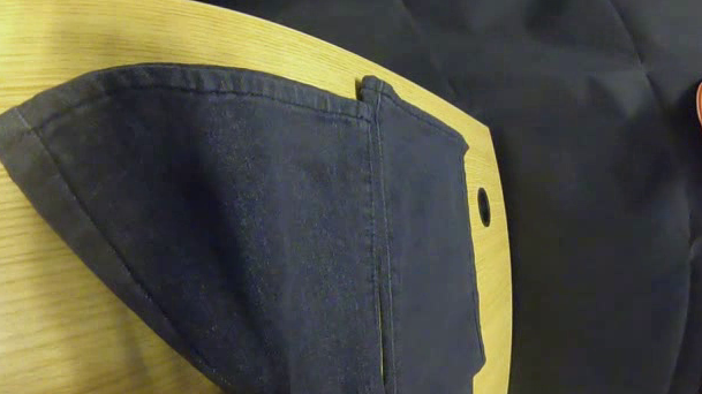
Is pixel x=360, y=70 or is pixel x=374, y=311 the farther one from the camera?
Pixel x=360, y=70.
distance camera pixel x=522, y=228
66.7 cm.
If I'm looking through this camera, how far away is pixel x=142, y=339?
12.3 cm.
